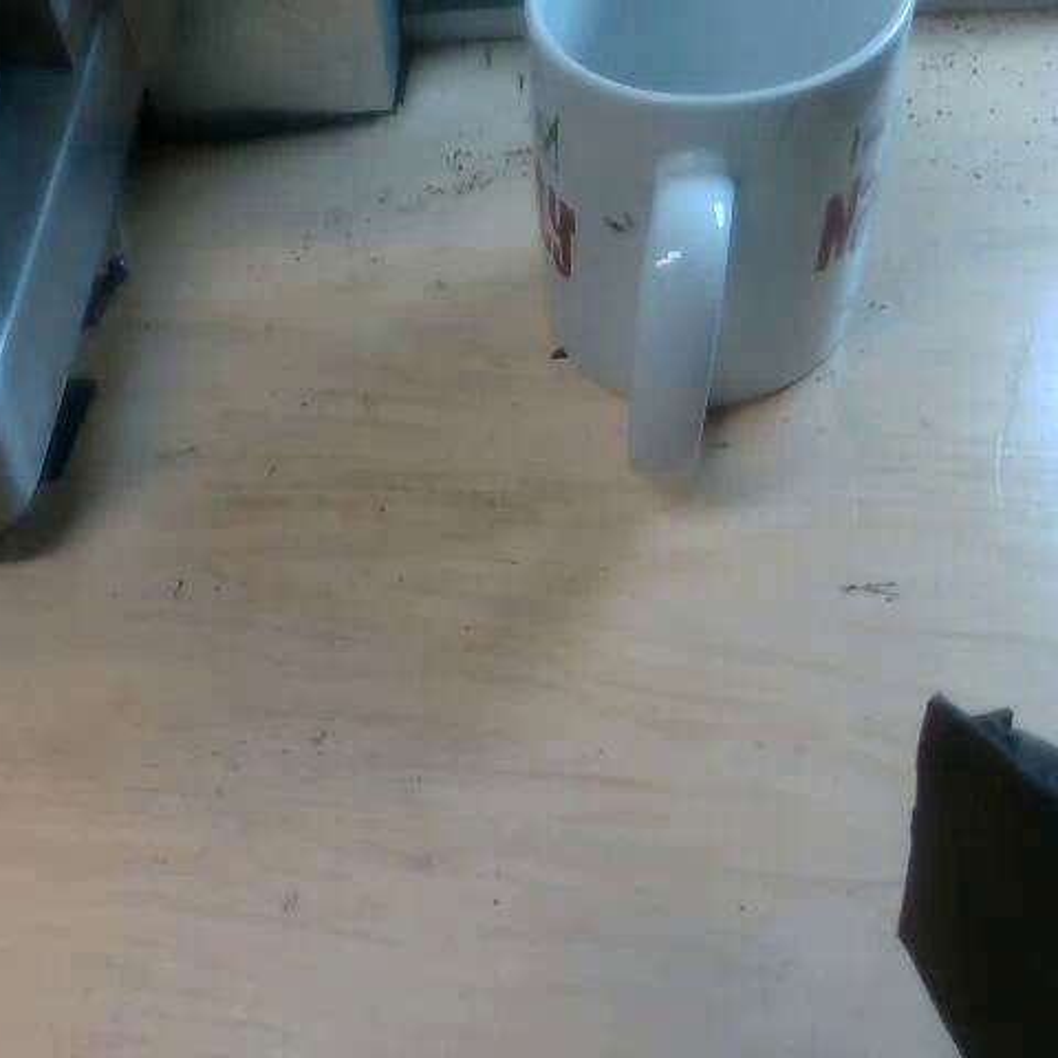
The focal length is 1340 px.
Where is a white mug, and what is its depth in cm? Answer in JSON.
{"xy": [713, 131], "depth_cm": 27.1}
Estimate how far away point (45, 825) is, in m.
0.307
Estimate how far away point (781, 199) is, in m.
0.287
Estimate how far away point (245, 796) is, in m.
0.302
